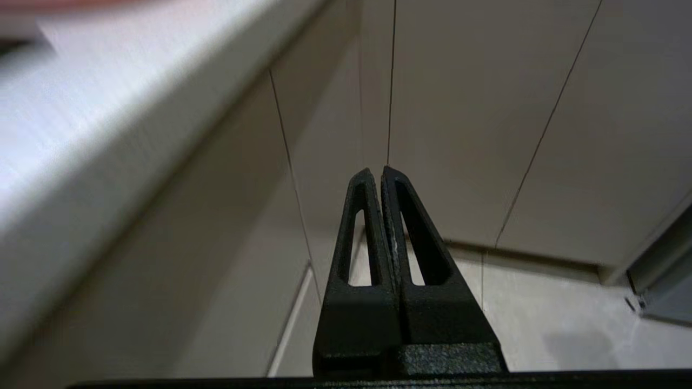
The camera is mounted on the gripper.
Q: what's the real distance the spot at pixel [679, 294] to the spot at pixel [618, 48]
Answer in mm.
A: 628 millimetres
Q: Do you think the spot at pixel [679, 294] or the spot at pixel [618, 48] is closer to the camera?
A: The spot at pixel [618, 48]
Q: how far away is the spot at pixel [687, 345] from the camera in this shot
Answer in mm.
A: 862 millimetres
